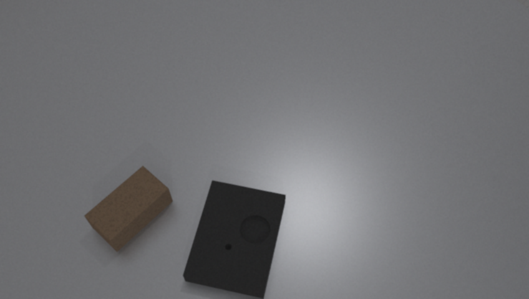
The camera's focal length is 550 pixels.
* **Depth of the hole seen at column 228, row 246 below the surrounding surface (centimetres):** 0.8 centimeters
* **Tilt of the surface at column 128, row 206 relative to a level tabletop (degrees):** 0°
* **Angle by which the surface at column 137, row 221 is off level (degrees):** 90°
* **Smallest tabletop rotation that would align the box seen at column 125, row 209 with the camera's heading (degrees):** 42°
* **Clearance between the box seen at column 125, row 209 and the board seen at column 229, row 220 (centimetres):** 3.1 centimeters
